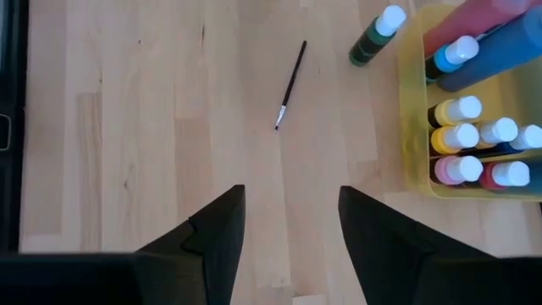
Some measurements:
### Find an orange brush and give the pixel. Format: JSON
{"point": null}

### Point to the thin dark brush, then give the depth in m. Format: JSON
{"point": [290, 84], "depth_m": 0.392}

